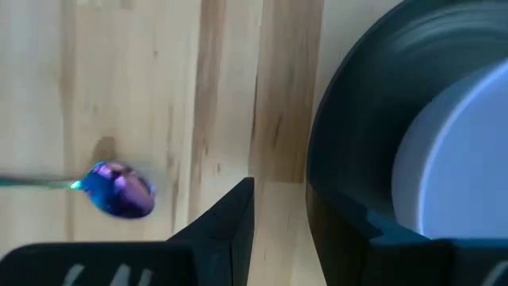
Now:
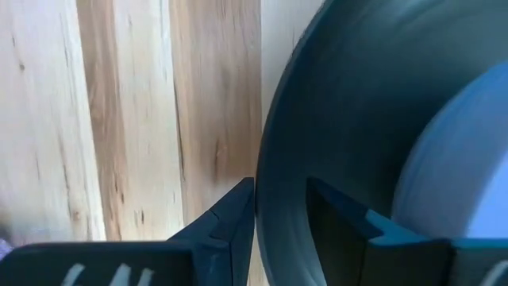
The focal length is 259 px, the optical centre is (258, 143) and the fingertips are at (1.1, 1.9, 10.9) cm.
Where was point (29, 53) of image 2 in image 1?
[163, 46]
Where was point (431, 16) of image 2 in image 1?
[436, 44]
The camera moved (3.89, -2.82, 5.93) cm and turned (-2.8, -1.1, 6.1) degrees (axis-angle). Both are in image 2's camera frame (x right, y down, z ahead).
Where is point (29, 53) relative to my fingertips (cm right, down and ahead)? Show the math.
In image 1: (163, 46)
Lens distortion: small
Corrected for the turn = (163, 46) rotated by (2.8, 1.1, -6.1) degrees = (156, 43)
Shift in x = 156 - 29 = 127 px
Pixels from centre = 156 - 258 = -102 px
Depth = (focal length * move right - pixels from centre * move ahead) / shift = (259 * 3.89 - (-102) * 5.93) / 127 = (1007.51 - (-604.86)) / 127 = 1612.37 / 127 = 12.7 cm
Right of the camera ~ -11.4 cm
Down from the camera ~ -4.5 cm
Offset = (right, down, depth) - fingertips = (-11.4, -4.5, 12.7) - (1.1, 1.9, 10.9) = (-12.5, -6.4, 1.8) cm
Is that point where the fingertips would close? no
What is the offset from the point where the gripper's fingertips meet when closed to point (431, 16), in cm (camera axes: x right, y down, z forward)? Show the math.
In image 1: (436, 44)
Lens distortion: small
Corrected for the turn = (436, 44) rotated by (2.8, 1.1, -6.1) degrees = (435, 8)
Shift in y = 8 - 16 = -8 px, too small to triangulate
Depth by eye ~ 11.0 cm
Right of the camera ~ 7.5 cm
Down from the camera ~ -5.5 cm
Offset = (right, down, depth) - fingertips = (7.5, -5.5, 11.0) - (1.1, 1.9, 10.9) = (6.4, -7.4, 0.1) cm
Is that point where the fingertips would close? no
